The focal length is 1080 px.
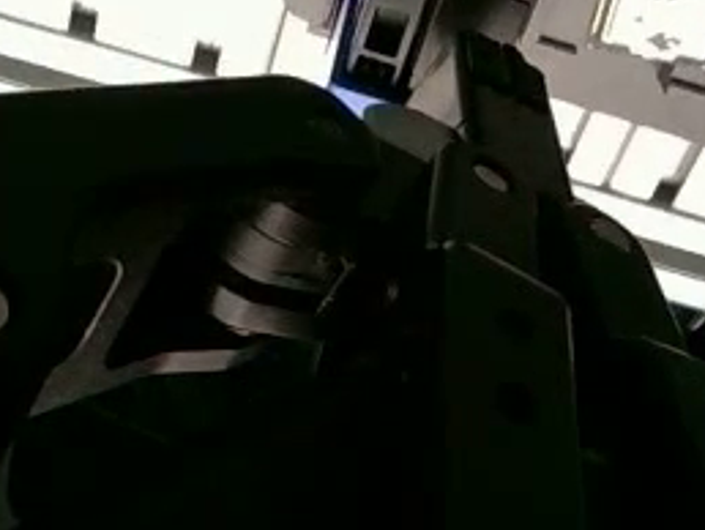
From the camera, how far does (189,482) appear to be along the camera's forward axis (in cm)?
7.7

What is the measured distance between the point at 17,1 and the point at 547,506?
30.2cm

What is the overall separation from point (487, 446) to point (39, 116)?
49 millimetres

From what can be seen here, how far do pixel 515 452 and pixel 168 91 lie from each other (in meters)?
0.051

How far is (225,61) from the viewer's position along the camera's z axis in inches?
13.55

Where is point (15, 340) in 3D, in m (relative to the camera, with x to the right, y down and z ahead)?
(-0.023, 0.005, 0.075)

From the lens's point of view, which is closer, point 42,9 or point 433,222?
point 433,222

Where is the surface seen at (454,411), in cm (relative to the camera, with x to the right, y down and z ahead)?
(0.8, 1.1, 8.2)

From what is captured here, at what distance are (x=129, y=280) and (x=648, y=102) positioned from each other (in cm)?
26.4

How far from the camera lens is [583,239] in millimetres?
120

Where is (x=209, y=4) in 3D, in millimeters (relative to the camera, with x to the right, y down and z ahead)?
(-44, -81, 333)

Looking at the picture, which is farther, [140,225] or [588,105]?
[588,105]

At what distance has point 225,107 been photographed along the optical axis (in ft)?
0.355

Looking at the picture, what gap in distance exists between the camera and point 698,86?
0.320 m

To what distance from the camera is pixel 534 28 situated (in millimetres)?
311

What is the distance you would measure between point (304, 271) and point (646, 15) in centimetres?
22.2

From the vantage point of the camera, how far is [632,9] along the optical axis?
30.5 cm

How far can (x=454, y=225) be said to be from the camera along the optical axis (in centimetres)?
10.9

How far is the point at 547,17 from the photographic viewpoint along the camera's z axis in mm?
311

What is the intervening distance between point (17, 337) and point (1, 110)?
0.028 m
